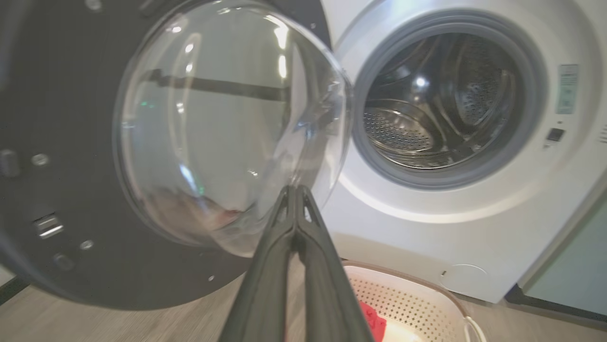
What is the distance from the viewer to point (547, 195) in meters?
0.420

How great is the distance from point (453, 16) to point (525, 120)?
22.0 cm

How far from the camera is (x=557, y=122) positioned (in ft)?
1.235

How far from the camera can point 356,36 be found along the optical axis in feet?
1.383

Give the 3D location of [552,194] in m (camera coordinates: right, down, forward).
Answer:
(0.468, 0.054, 0.416)

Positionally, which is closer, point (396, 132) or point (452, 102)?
point (452, 102)

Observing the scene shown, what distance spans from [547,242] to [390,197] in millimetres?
327

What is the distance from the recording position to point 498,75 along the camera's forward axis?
37.2cm

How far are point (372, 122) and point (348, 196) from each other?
0.191 m

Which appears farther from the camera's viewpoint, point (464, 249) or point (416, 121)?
point (464, 249)

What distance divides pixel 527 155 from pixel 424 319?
408 mm

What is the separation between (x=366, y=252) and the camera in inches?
25.42

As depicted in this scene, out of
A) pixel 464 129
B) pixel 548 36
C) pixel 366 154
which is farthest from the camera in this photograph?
pixel 366 154

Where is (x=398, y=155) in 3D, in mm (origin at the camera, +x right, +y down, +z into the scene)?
(206, -22, 505)

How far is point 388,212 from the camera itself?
563 mm

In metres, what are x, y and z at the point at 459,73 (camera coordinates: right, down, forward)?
(0.271, -0.158, 0.395)

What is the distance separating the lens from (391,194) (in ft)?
1.814

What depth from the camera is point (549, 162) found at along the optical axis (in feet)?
1.336

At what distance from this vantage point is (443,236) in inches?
21.24

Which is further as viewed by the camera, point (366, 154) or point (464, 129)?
point (366, 154)

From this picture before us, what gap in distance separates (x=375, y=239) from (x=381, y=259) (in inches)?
2.91

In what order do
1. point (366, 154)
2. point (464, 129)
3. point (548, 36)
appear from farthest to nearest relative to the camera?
1. point (366, 154)
2. point (464, 129)
3. point (548, 36)

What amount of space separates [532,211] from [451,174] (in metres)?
0.165
